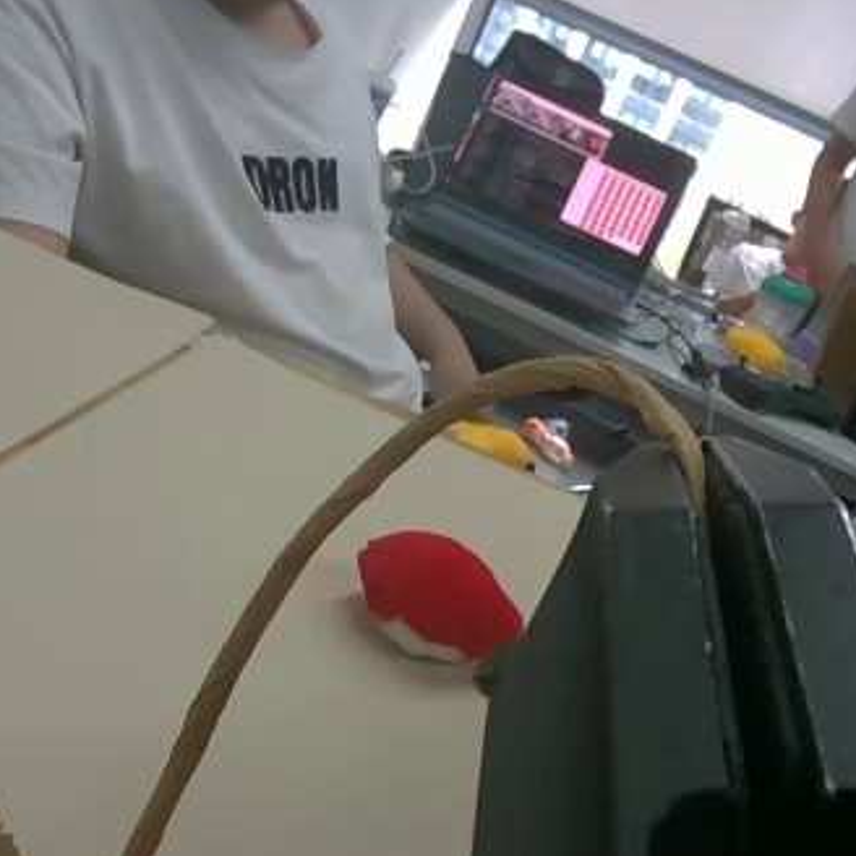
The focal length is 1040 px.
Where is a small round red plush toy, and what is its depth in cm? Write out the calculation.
Pixel: (434, 598)
Edge pixels: (393, 537), (477, 659)
Size in the image = √((477 - 393)² + (659 - 537)²) = 148 px
Real size ≈ 6.6 cm
Distance = focal length × real size / size in the image = 1040 × 6.6 / 148 = 46.4 cm
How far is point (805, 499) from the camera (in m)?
0.079
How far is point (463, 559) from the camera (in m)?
0.470
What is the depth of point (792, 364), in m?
1.374
